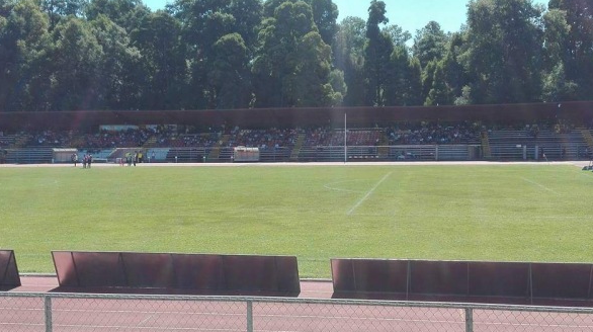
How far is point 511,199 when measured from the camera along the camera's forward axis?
32.2m

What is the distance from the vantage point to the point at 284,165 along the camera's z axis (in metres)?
66.4

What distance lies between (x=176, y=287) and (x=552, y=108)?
7087 cm

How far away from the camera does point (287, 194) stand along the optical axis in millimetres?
35653

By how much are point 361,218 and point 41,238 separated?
11.2 metres

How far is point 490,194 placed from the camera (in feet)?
113

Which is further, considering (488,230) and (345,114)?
(345,114)

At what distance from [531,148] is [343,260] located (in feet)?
209

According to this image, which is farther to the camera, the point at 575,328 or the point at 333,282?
the point at 333,282

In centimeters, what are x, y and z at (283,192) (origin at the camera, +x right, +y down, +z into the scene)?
(-65, 138, 3675)

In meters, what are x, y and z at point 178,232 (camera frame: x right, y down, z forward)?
(-3.93, 2.21, 23.73)

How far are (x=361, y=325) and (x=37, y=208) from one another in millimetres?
23313

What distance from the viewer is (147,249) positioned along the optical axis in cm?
2048

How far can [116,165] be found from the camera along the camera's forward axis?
70.7m

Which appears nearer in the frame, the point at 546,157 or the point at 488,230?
the point at 488,230

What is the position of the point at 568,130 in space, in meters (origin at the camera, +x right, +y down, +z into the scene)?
(29.18, -3.86, 76.69)

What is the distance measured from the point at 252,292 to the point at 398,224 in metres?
10.9

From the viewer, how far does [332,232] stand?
2336 centimetres

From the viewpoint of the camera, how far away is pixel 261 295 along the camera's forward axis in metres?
14.7

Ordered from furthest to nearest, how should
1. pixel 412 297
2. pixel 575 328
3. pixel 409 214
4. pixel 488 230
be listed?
pixel 409 214, pixel 488 230, pixel 412 297, pixel 575 328

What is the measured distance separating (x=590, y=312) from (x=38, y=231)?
20.7 m

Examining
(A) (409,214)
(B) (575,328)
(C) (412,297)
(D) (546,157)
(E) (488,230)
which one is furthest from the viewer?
(D) (546,157)

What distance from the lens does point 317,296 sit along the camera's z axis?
14.6 m
